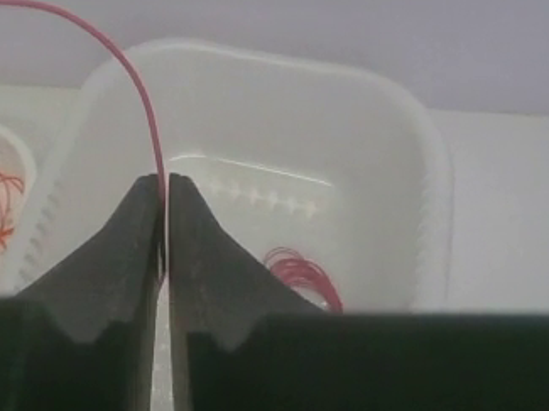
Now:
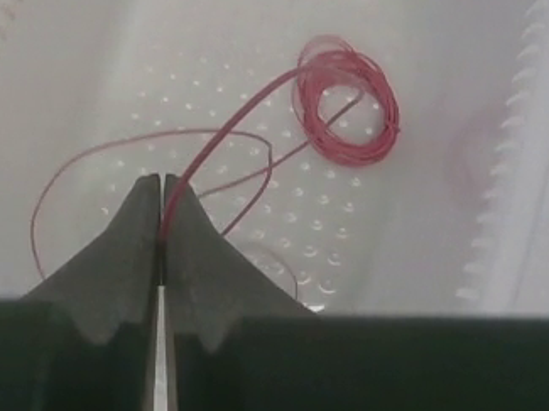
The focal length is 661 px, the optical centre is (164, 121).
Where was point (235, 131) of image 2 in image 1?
hidden
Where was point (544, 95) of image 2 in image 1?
[434, 286]
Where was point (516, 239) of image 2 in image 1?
hidden
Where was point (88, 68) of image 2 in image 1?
hidden
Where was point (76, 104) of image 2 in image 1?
hidden
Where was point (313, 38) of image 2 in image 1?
[271, 248]
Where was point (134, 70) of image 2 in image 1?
hidden
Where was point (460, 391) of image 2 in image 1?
on the gripper
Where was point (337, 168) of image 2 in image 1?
hidden
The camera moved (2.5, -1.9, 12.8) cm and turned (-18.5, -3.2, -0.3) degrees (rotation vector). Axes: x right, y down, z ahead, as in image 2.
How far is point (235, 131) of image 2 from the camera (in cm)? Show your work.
Same point in image 1: hidden, so can't triangulate
Depth by eye ≈ 46.4 cm
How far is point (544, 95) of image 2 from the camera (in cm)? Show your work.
Same point in image 1: (434, 286)
Lens distortion: small
With the camera's turn undone = (434, 286) rotated by (18.5, 3.2, 0.3) degrees = (470, 72)
Shift in x = 470 − 544 = -74 px
Pixels from centre = 470 − 164 = 306 px
Depth = (focal length × move right − pixels from centre × move ahead) / shift = (661 × 2.5 − 306 × 12.8) / (-74) = (1652.5 − 3916.8) / (-74) = -2264.3 / (-74) = 30.6 cm
